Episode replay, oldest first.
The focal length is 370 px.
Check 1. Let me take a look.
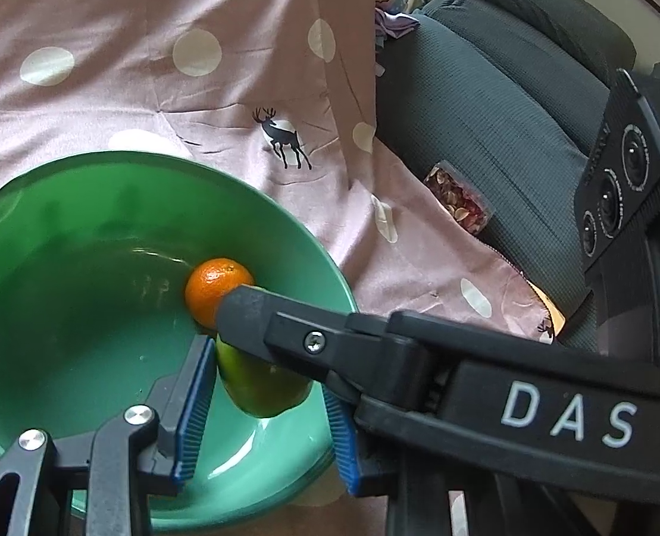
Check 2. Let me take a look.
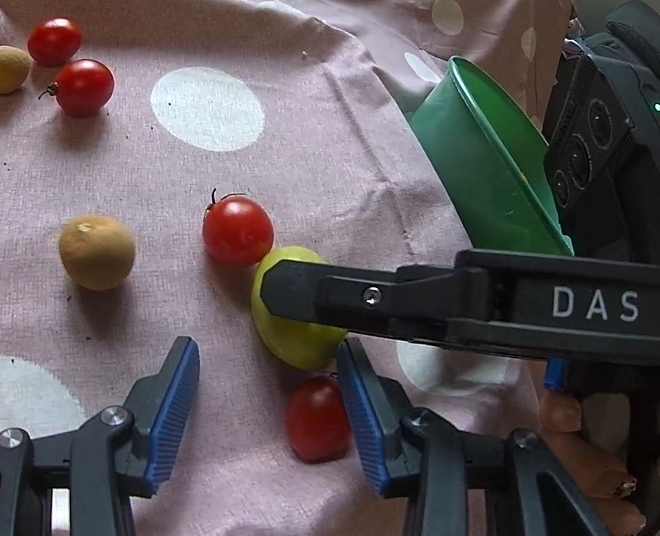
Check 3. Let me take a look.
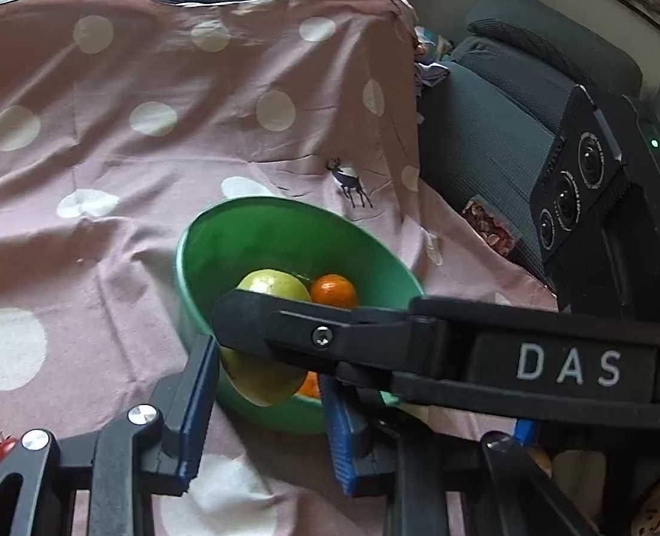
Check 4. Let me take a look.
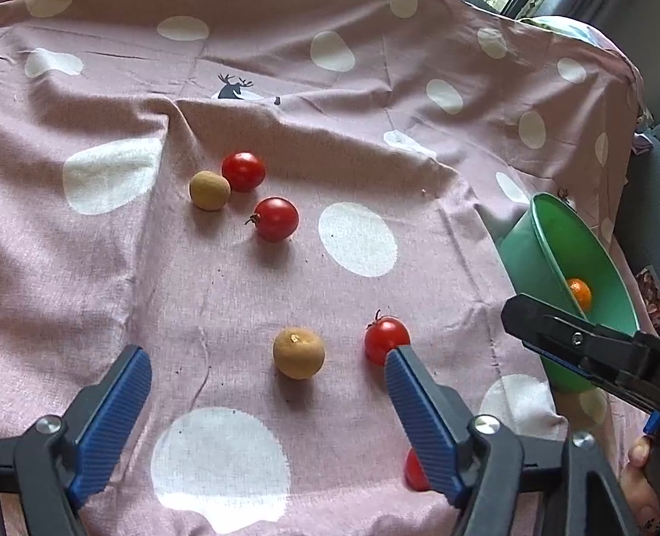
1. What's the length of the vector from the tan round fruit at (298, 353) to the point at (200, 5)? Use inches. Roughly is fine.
18 inches
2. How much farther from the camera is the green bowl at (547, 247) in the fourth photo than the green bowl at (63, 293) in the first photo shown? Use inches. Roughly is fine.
3 inches
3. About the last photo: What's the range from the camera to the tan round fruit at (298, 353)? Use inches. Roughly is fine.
7 inches
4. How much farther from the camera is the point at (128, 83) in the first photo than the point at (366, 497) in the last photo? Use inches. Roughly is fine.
7 inches
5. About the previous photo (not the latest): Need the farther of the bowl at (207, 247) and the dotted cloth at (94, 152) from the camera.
The dotted cloth
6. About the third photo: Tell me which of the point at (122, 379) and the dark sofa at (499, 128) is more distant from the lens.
The dark sofa at (499, 128)
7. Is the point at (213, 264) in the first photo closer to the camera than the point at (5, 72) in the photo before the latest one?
Yes
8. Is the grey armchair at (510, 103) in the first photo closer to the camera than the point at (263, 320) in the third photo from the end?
No
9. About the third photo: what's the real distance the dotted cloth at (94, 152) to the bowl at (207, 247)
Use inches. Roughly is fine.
9 inches
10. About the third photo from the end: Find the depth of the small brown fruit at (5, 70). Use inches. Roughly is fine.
4 inches
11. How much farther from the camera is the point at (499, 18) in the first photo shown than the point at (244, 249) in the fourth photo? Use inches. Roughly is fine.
18 inches
